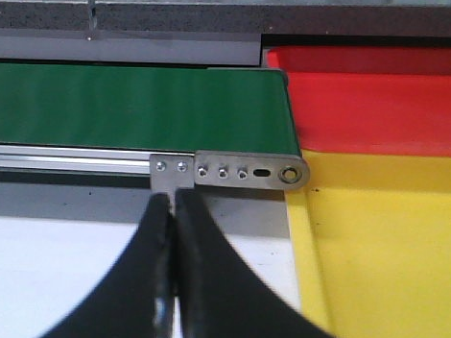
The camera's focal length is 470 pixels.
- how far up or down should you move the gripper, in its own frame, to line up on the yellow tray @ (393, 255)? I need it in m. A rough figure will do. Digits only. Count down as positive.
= 0.15
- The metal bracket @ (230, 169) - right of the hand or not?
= Yes
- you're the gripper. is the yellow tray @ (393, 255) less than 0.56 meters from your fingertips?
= Yes
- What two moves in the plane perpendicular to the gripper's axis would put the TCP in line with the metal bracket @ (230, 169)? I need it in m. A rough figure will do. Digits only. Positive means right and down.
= [0.04, 0.10]
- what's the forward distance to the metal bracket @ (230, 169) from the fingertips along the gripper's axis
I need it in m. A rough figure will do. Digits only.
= 0.20
